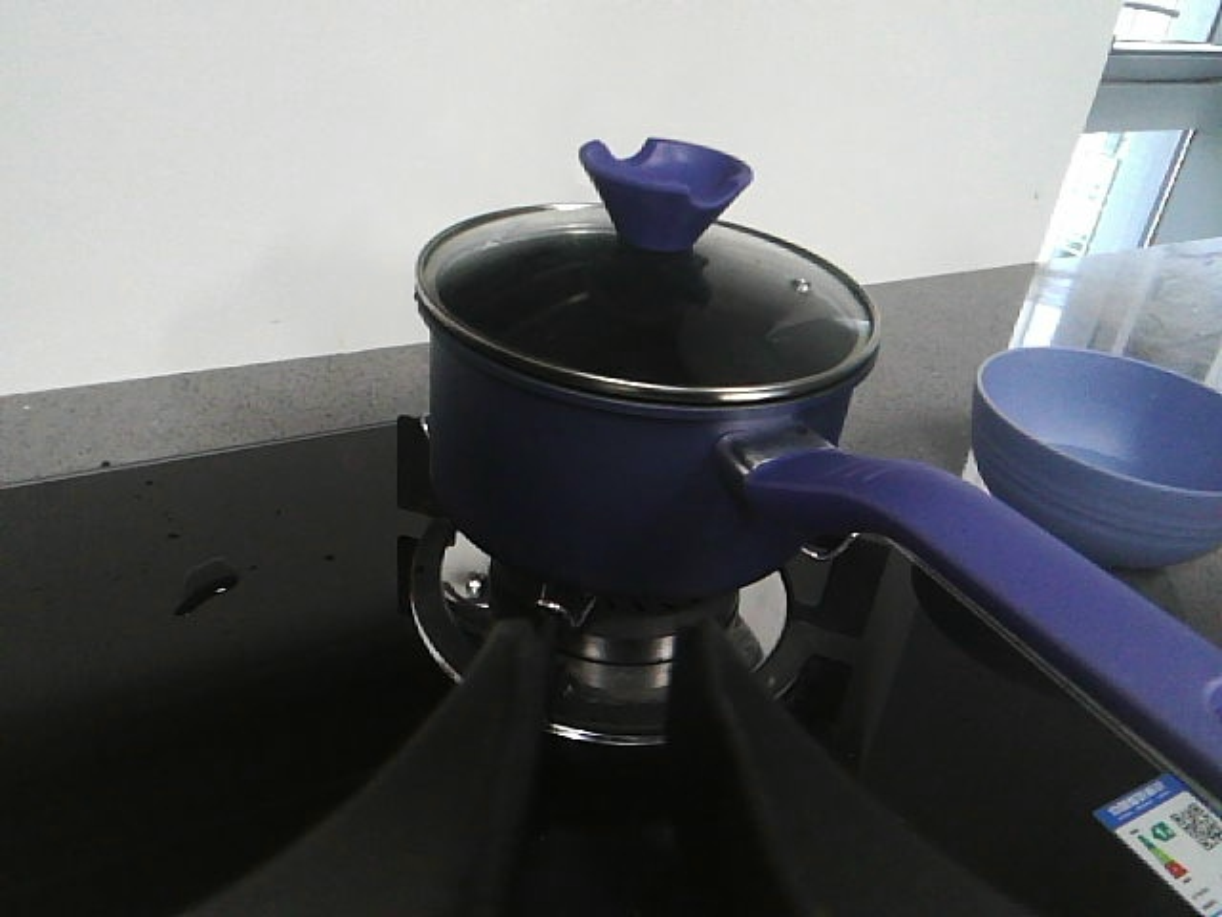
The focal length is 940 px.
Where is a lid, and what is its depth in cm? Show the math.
Pixel: (520, 291)
Endpoints: (419, 274), (876, 339)
Size in the image = √((876 - 419)² + (339 - 274)²) = 462 px
True size ≈ 16.0 cm
Distance from the camera = focal length · true size / size in the image = 940 · 16.0 / 462 = 32.6 cm
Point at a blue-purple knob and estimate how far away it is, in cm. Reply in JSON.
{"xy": [663, 191], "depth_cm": 30.2}
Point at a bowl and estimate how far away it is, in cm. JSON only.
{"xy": [1100, 444], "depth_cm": 53.3}
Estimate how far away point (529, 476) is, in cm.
30.5
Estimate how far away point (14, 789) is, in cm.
30.7
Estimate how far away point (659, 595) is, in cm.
31.9
